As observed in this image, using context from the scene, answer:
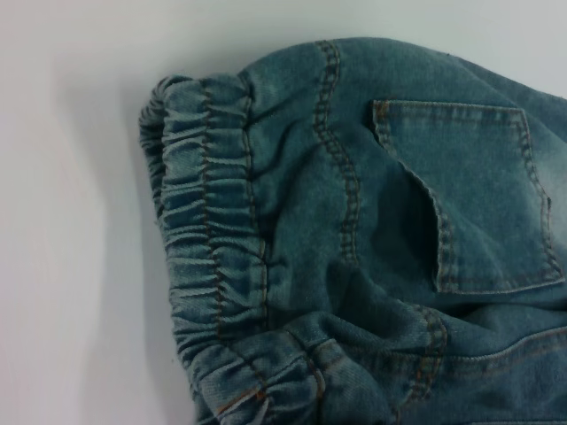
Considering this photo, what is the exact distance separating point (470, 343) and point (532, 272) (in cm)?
8.4

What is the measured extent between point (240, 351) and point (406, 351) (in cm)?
6.9

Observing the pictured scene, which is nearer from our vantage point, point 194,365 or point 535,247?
point 194,365

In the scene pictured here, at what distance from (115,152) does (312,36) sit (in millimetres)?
132

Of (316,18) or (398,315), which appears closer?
(398,315)

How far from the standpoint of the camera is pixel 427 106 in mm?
294

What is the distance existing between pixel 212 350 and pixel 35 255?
0.074 m

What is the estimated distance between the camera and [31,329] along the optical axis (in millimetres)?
190

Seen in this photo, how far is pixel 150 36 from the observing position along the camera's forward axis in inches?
9.58

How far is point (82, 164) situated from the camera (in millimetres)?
213

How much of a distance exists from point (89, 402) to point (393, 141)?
18.6cm

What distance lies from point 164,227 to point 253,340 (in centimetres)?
5.8

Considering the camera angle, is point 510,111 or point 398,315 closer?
point 398,315

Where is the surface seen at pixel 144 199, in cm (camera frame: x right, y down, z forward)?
(-5.4, -0.6, 22.2)

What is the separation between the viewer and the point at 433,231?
263mm

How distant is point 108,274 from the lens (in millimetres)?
207

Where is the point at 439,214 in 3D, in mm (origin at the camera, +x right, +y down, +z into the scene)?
(79, 0, 265)

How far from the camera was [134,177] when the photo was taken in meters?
0.222

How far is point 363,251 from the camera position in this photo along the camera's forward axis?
0.252 meters

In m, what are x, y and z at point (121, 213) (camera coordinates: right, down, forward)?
(-0.062, 0.000, 0.216)

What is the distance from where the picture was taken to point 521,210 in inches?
12.23
